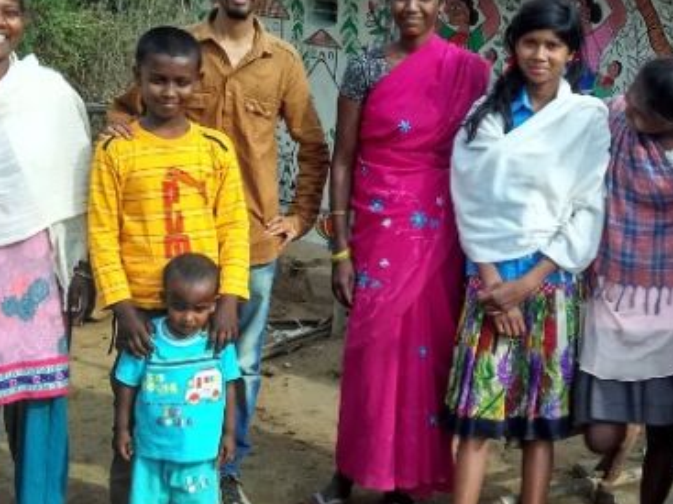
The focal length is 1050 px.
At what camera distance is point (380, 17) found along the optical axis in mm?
6456

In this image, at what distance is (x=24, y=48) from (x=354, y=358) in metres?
6.86

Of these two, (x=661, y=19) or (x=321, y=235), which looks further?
(x=321, y=235)

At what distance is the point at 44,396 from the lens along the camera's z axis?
303 centimetres

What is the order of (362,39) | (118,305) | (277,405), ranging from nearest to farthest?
(118,305)
(277,405)
(362,39)

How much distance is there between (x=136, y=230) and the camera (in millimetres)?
2912

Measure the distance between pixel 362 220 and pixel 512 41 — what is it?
78 cm

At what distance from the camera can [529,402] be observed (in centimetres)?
295

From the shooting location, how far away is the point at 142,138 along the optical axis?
9.53ft

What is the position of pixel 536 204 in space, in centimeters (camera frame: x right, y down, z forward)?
(54, -13, 283)

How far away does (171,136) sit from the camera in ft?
9.61

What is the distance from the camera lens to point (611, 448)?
3.03 metres

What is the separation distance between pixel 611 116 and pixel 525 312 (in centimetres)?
61

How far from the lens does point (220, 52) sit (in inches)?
126

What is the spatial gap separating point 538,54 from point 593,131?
0.26 meters

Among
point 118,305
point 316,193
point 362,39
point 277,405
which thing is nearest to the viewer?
point 118,305

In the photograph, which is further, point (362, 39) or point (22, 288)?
point (362, 39)

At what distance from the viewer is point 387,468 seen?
3340 millimetres

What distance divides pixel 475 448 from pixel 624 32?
9.50ft

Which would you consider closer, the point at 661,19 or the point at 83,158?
the point at 83,158

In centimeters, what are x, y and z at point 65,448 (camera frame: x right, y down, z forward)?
(-79, 57, 318)

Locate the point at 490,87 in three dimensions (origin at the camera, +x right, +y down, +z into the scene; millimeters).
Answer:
(464, -497, 3124)

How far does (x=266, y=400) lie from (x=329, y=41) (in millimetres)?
2843
